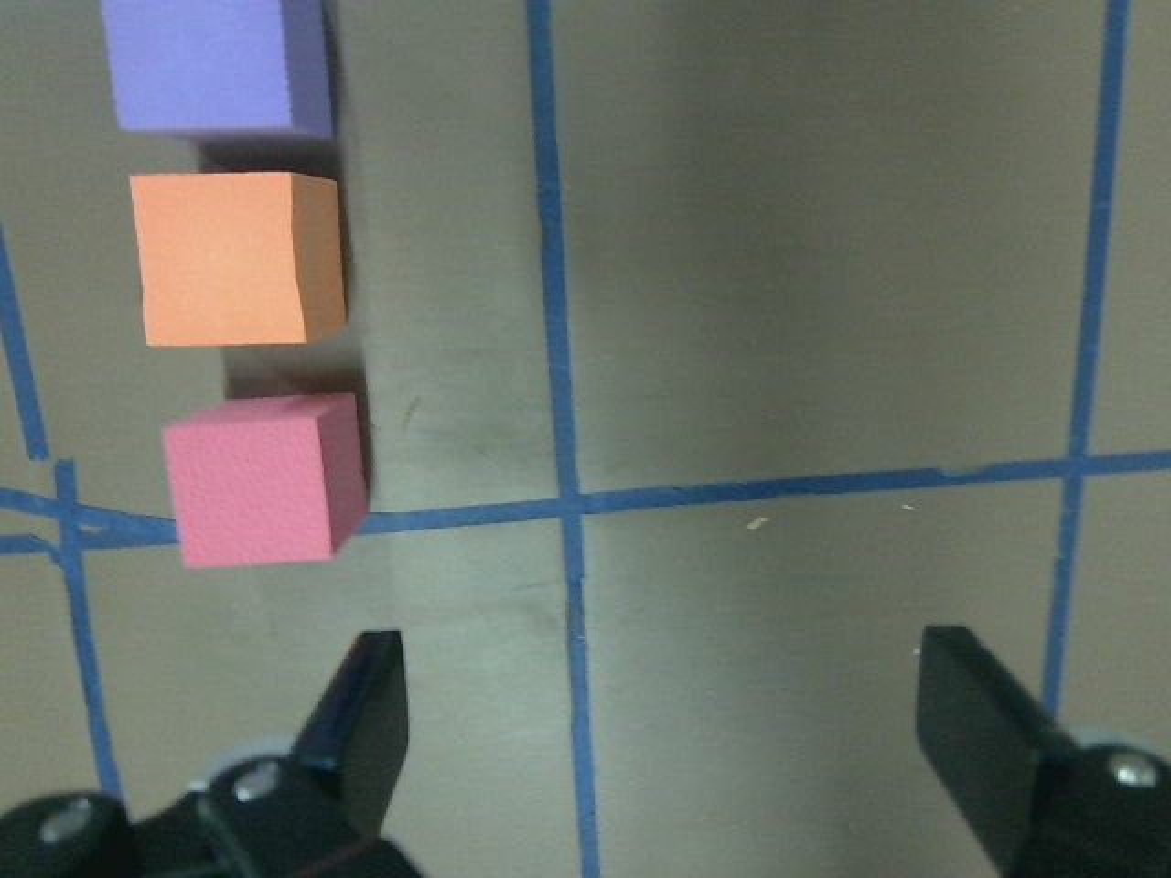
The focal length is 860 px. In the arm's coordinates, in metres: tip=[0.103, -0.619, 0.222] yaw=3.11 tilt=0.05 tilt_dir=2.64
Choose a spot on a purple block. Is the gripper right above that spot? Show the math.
Purple block: pixel (202, 68)
Where the gripper would land: (614, 403)
Gap right in the picture ≈ -0.144 m
Gap up in the picture ≈ 0.134 m
Picture right, in the arm's axes = (cos(yaw), sin(yaw)) = (cos(3.11), sin(3.11)) = (-1.000, 0.032)
Picture up, in the arm's axes = (-sin(yaw), cos(yaw)) = (-0.032, -1.000)
Move = gap right × picture right + gap up × picture up = -0.144 × (-1.000, 0.032) + 0.134 × (-0.032, -1.000) = (0.140, -0.139) m
Target = tip + move = (0.103, -0.619) + (0.140, -0.139) = (0.243, -0.758) m
Distance to move = √(0.140² + (-0.139)²) = 0.197 m
Lined up (within 0.02 m)? 0.197 ≥ 0.02, so no
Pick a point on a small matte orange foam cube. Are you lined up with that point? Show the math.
Small matte orange foam cube: pixel (238, 247)
Where the gripper would land: (614, 403)
Gap right in the picture ≈ -0.138 m
Gap up in the picture ≈ 0.073 m
Picture right, in the arm's axes = (cos(yaw), sin(yaw)) = (cos(3.11), sin(3.11)) = (-1.000, 0.032)
Picture up, in the arm's axes = (-sin(yaw), cos(yaw)) = (-0.032, -1.000)
Move = gap right × picture right + gap up × picture up = -0.138 × (-1.000, 0.032) + 0.073 × (-0.032, -1.000) = (0.136, -0.077) m
Target = tip + move = (0.103, -0.619) + (0.136, -0.077) = (0.239, -0.696) m
Distance to move = √(0.136² + (-0.077)²) = 0.156 m
Lined up (within 0.02 m)? 0.156 ≥ 0.02, so no
